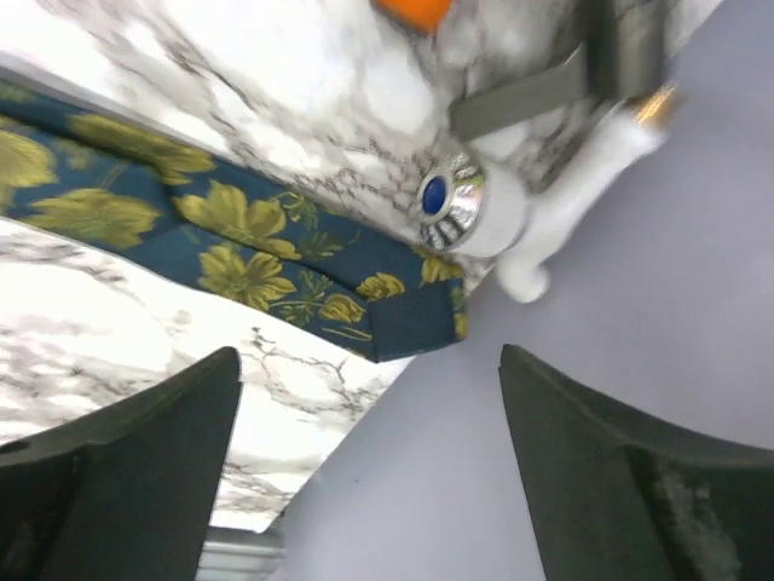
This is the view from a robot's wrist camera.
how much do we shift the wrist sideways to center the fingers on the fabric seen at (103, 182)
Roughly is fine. The TCP must translate sideways to align with the fabric seen at (103, 182), by 0.10 meters left.
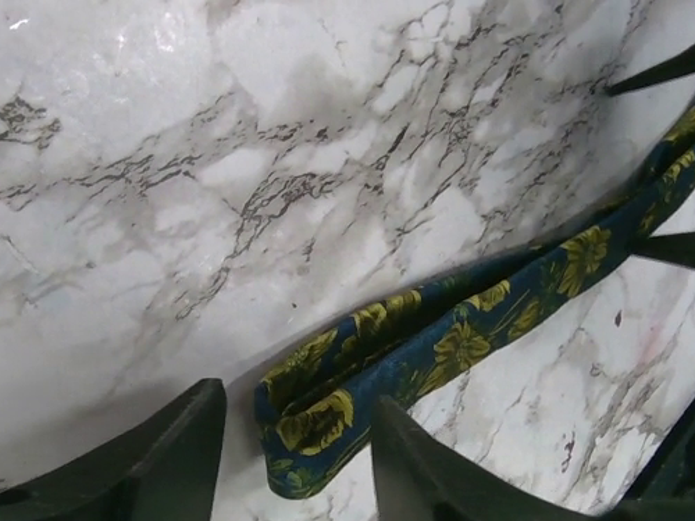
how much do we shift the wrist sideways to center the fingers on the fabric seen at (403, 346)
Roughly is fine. The TCP must translate sideways to align with the fabric seen at (403, 346), by 0.04 meters right.
